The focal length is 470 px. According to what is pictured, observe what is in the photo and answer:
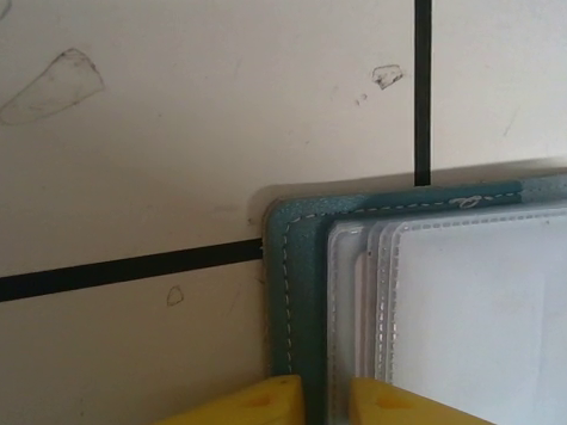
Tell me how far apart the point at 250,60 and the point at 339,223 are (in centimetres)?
3.3

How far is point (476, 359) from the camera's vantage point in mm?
102

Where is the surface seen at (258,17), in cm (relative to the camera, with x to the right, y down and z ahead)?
(-0.4, -3.3, 8.0)

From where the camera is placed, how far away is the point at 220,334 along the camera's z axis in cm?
8.9

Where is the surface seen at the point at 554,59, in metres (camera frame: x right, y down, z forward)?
(0.061, -0.034, 0.102)

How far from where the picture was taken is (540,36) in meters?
0.099

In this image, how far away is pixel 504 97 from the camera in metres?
0.099

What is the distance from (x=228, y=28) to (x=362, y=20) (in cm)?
2.5

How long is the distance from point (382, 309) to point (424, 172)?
29 mm

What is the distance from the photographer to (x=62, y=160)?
0.247 feet

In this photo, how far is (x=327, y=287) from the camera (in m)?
0.089

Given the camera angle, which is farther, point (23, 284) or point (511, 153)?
point (511, 153)

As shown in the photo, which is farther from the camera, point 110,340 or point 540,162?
point 540,162

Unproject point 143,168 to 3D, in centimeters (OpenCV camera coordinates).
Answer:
(-2.3, -0.7, 7.9)

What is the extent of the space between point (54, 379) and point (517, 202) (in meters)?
0.098

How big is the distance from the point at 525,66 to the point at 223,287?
3.12 inches

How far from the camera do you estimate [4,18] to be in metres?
0.070

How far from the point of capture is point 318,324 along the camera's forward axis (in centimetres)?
9.1

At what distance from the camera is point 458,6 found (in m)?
0.092

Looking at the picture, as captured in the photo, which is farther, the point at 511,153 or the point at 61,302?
the point at 511,153

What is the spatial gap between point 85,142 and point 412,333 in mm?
71
